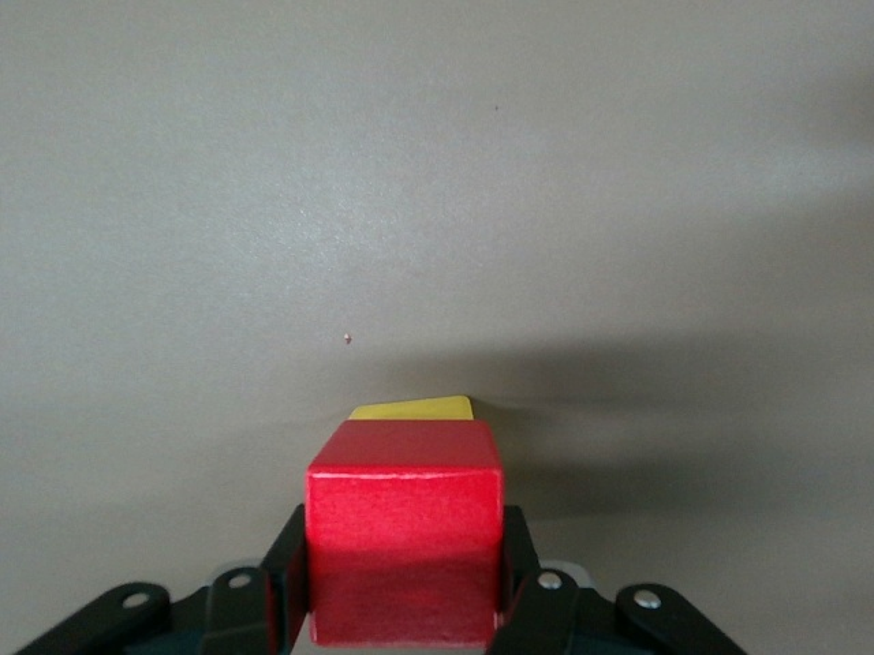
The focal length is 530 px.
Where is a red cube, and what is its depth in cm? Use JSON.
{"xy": [404, 494], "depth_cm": 13.5}
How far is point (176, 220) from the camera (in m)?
0.221
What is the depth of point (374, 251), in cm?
22.3
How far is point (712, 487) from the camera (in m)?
0.234
